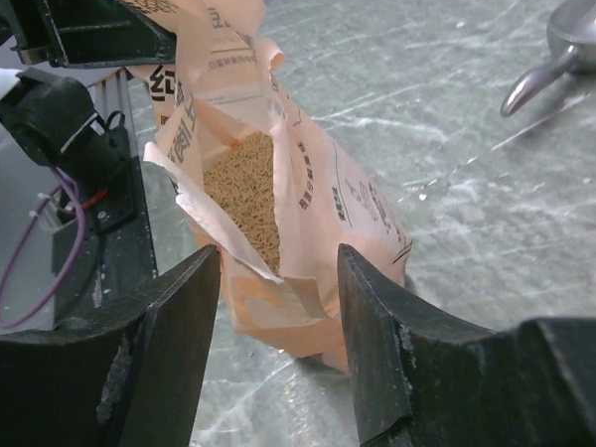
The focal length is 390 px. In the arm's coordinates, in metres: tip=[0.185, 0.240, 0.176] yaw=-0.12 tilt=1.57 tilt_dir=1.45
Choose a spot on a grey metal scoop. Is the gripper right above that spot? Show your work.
Grey metal scoop: at (574, 27)
Going straight down, the gripper lands at: (366, 378)
Offset right in the picture ≈ 0.231 m
Offset up in the picture ≈ 0.274 m
Picture right, in the arm's axes = (cos(yaw), sin(yaw)) = (cos(-0.12), sin(-0.12)) = (0.993, -0.120)
Picture up, in the arm's axes = (-sin(yaw), cos(yaw)) = (0.120, 0.993)
Move = offset right × picture right + offset up × picture up = 0.231 × (0.993, -0.120) + 0.274 × (0.120, 0.993) = (0.262, 0.244) m
Goal = tip + move = (0.185, 0.240) + (0.262, 0.244) = (0.447, 0.484) m
Distance to move = √(0.262² + 0.244²) = 0.358 m
Lined up (within 0.02 m)? 0.358 ≥ 0.02, so no
